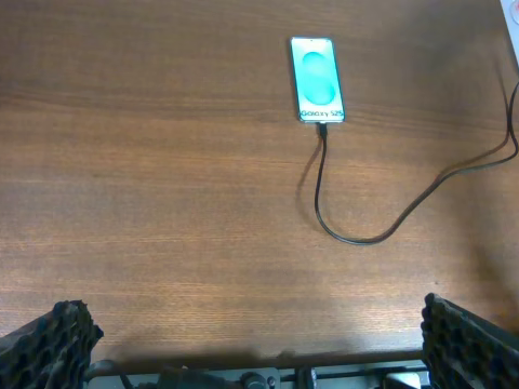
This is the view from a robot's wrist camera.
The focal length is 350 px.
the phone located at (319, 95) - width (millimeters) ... 68
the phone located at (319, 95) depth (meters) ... 0.526
